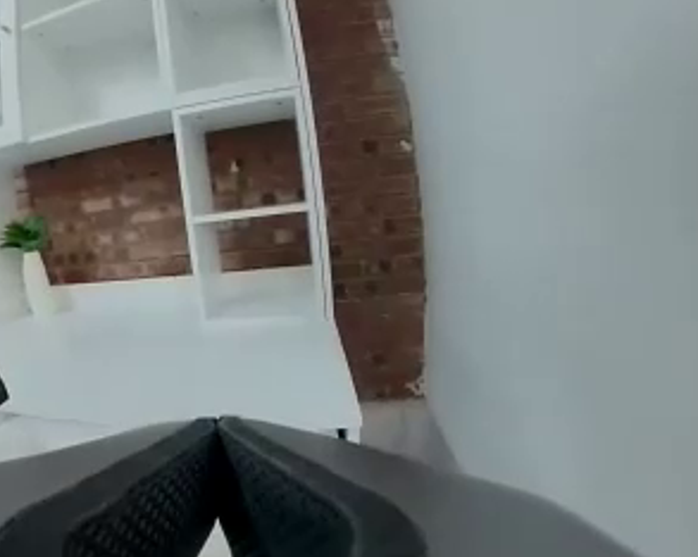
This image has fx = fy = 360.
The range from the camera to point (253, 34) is 33.7 in.
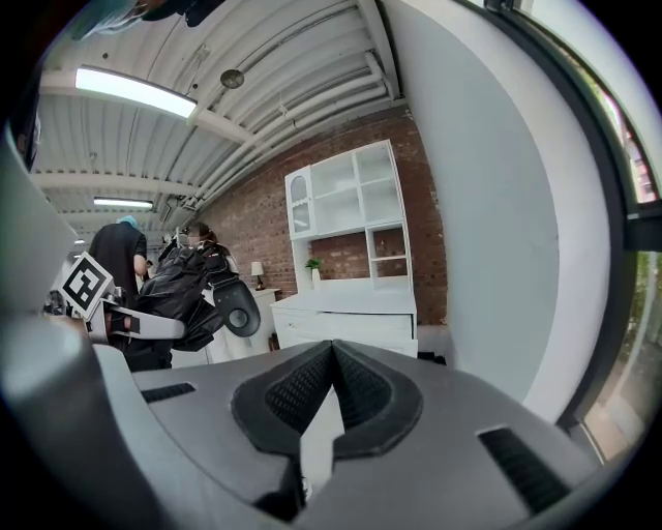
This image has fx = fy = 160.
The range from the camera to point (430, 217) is 47.0 in.
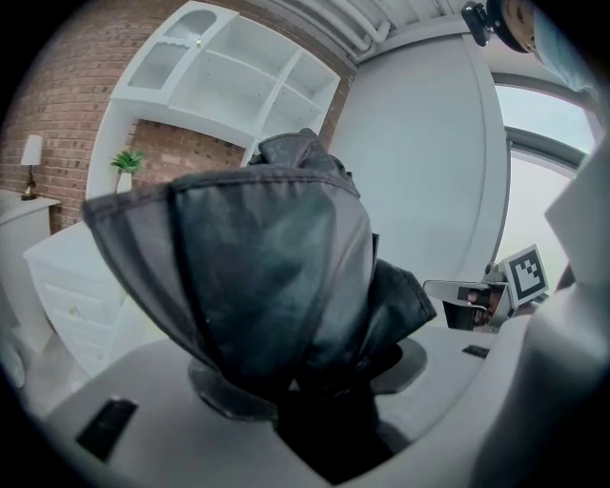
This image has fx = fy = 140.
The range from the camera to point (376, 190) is 29.0 in.
